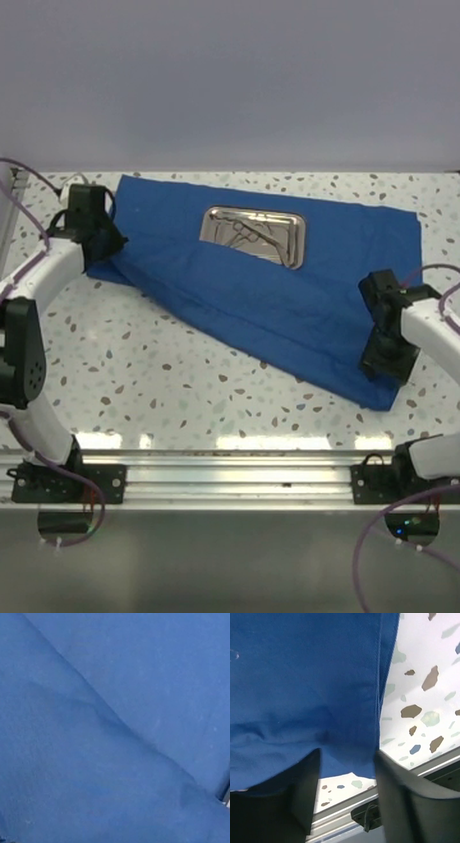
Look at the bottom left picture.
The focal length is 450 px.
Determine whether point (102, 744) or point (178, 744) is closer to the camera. point (102, 744)
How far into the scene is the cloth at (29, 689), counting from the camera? 0.220 meters
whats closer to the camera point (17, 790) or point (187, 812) point (17, 790)
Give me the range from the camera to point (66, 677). 0.235 meters
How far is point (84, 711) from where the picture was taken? 0.234 meters
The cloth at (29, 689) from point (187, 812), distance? 0.105 meters
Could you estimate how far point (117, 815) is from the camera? 0.225 meters
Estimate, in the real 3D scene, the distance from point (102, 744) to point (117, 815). 0.036 meters
